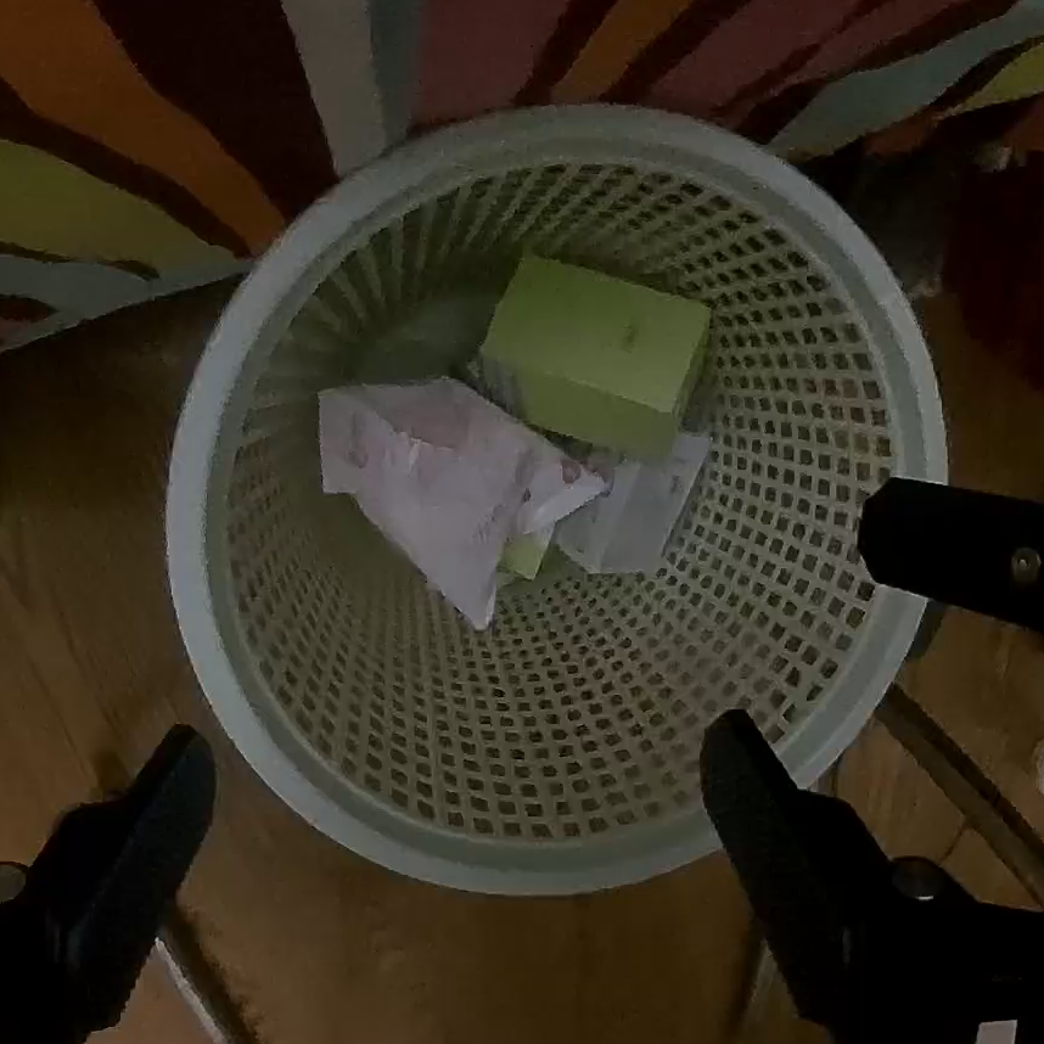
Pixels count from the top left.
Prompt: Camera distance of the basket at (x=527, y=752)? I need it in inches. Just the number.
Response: 11.6

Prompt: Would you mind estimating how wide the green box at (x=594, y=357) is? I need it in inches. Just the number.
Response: 3.3

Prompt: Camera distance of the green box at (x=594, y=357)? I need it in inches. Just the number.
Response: 11.1

